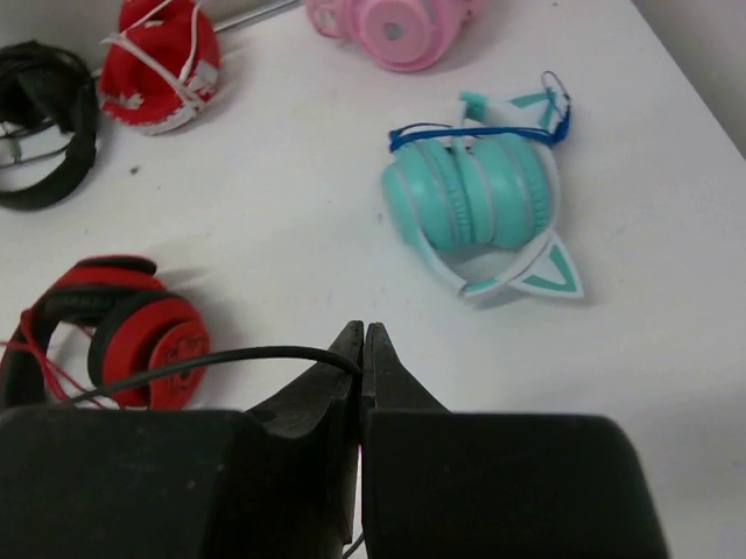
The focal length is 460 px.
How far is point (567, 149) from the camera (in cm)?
38.8
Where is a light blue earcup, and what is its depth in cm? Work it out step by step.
Position in the image: (423, 186)
Edge pixels: (409, 144), (442, 249)
Size in pixels = √((442 - 409)² + (249 - 144)²) = 110 px
True size ≈ 8.2 cm
Depth = focal length × true size / size in pixels = 460 × 8.2 / 110 = 34.3 cm
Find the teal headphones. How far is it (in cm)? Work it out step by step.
Position in the image: (457, 195)
Edge pixels: (384, 174), (557, 198)
Size in pixels = √((557 - 384)² + (198 - 174)²) = 175 px
True size ≈ 12.5 cm
Depth = focal length × true size / size in pixels = 460 × 12.5 / 175 = 32.9 cm
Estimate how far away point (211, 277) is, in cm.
41.4
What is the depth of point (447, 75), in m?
0.440
